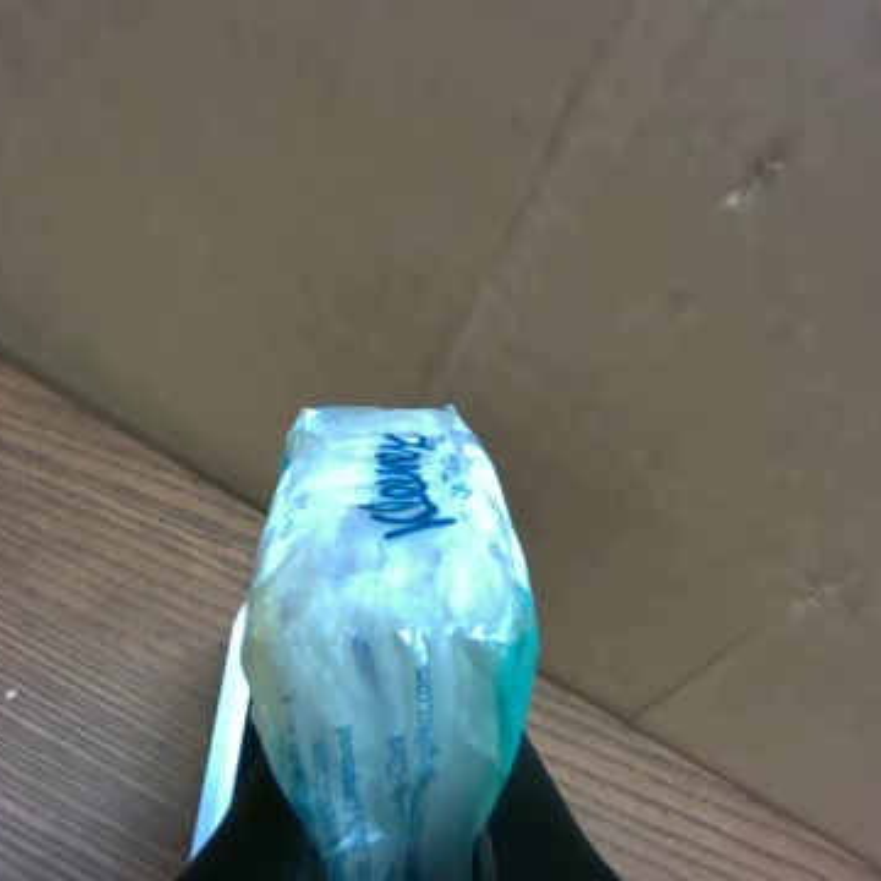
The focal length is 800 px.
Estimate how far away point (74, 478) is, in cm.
33.3
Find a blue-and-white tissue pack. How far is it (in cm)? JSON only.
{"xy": [392, 613], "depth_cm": 7.0}
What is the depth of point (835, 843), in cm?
33.9
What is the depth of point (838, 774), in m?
0.312
